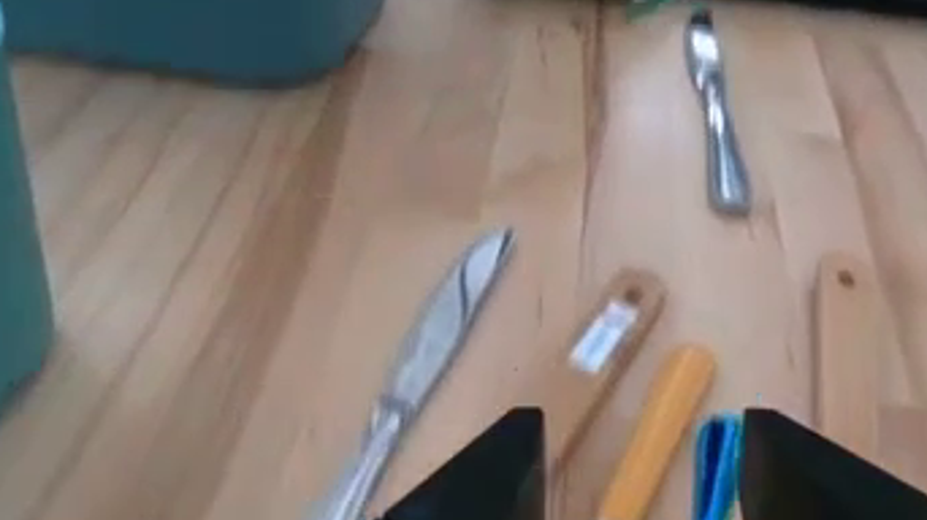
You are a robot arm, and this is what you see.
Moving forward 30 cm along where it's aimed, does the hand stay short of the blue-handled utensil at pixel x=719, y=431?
No.

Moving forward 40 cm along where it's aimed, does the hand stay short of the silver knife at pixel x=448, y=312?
No.

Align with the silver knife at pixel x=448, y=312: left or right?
Left.

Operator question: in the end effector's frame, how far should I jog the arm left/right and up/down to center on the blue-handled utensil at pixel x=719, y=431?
Right by 4 cm; down by 9 cm.

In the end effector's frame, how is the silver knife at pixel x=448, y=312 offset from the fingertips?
Left by 6 cm; down by 7 cm; forward by 22 cm.

